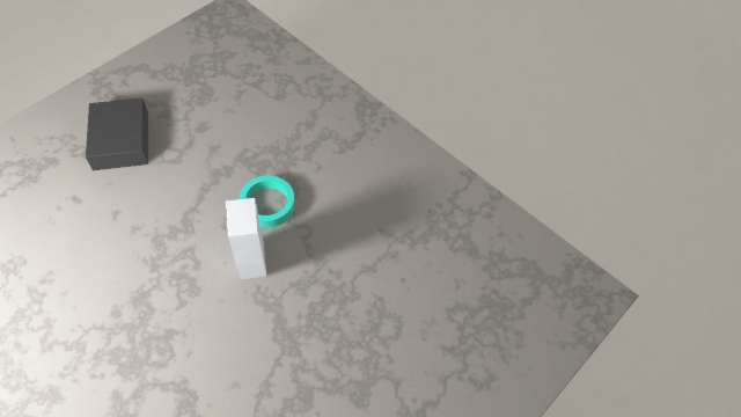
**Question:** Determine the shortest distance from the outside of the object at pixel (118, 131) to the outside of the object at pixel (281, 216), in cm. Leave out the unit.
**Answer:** 19.9

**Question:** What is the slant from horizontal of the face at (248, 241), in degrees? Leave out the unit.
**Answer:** 90

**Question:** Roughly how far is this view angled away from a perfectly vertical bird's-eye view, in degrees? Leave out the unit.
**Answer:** 33

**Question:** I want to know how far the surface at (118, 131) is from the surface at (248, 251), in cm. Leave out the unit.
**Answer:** 39.4

